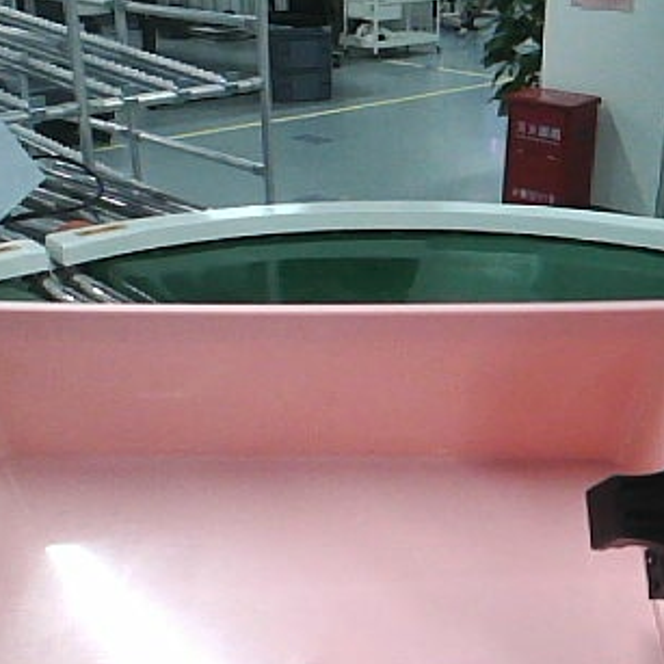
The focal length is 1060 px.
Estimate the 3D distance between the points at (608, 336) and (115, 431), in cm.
22.6
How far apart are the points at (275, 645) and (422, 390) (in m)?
0.129
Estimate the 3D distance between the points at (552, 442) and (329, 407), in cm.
10.8
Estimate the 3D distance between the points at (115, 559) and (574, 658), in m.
0.205
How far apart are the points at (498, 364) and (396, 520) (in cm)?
8.7
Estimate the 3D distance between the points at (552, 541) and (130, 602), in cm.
18.9
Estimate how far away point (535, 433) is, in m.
0.502
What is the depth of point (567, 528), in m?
0.488
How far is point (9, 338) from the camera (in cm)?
43.8
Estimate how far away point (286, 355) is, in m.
0.454
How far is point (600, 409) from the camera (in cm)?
49.0
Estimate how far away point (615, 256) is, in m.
1.703
